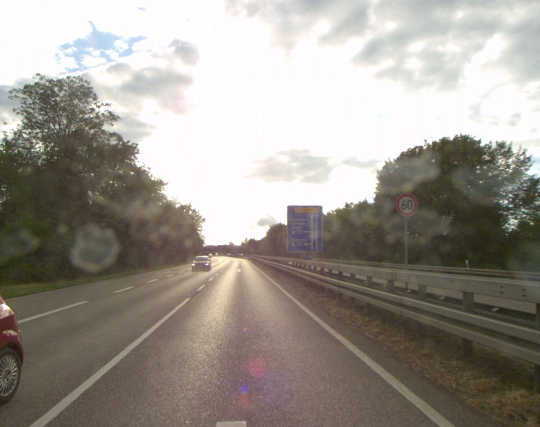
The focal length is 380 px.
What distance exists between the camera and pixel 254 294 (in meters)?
14.9

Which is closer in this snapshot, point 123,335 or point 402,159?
point 123,335

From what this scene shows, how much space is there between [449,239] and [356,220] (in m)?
25.8

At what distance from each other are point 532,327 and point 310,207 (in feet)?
62.4

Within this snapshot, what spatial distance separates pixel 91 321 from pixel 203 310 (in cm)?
318

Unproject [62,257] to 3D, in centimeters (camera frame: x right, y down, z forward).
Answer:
(-1485, 313, 2564)

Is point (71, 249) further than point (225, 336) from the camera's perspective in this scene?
Yes

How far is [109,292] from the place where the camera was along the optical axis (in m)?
16.5

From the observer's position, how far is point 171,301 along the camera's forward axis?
13.2 m

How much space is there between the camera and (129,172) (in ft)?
129

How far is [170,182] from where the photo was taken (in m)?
61.4

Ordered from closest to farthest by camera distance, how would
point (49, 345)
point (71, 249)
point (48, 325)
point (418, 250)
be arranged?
1. point (49, 345)
2. point (48, 325)
3. point (71, 249)
4. point (418, 250)

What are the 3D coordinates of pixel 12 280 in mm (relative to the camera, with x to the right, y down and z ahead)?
(-15039, 3861, 20510)

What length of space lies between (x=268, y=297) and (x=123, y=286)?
33.2 ft

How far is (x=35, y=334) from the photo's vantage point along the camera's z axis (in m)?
7.84

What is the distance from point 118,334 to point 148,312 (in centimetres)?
294

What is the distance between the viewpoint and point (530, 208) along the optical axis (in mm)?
33083

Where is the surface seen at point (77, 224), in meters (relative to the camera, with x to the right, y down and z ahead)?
(-15.21, 0.83, 28.61)

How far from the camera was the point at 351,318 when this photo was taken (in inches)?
348

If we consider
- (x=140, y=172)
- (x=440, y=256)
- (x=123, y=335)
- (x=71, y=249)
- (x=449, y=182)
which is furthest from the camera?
(x=140, y=172)

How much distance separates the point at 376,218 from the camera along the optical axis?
4551cm

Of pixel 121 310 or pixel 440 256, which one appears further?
pixel 440 256

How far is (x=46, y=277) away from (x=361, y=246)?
43.4m
